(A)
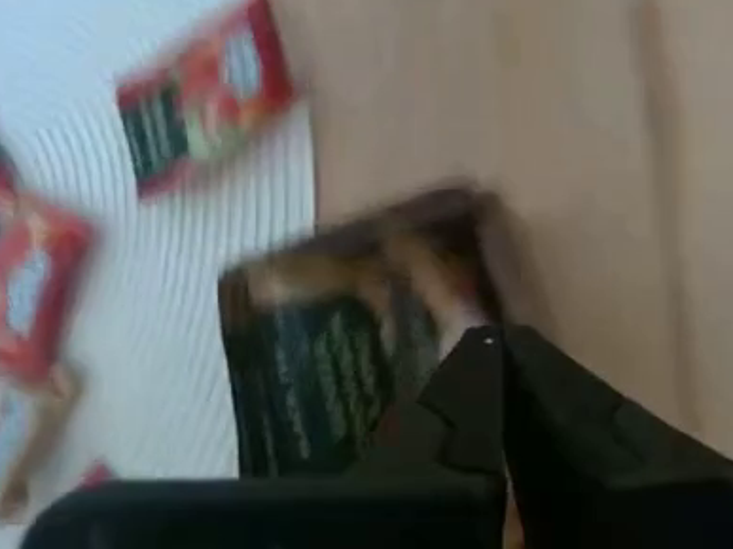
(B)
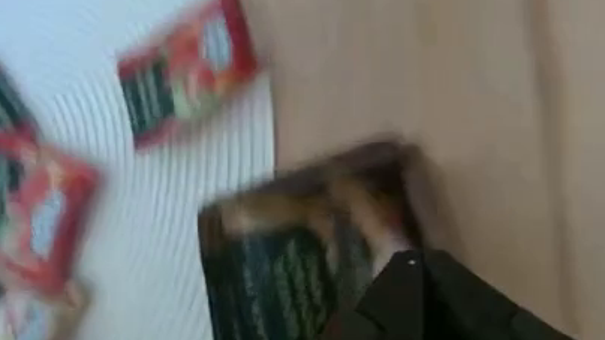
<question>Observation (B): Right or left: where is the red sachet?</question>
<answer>left</answer>
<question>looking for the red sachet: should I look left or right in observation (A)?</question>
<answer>left</answer>
